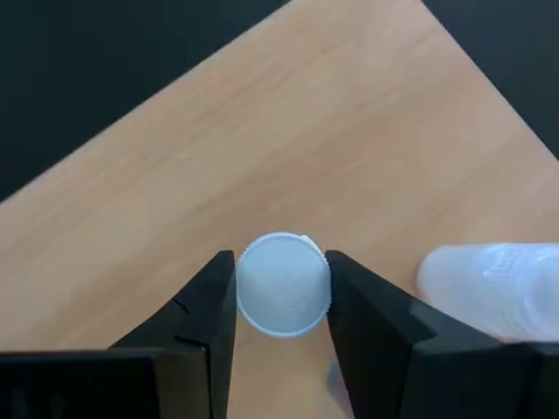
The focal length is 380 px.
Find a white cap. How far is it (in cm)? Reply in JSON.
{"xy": [282, 263], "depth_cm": 9.7}
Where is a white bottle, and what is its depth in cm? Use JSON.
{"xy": [528, 290], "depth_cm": 12.5}
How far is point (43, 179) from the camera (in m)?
0.168
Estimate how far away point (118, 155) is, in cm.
17.1
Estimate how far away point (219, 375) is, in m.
0.075
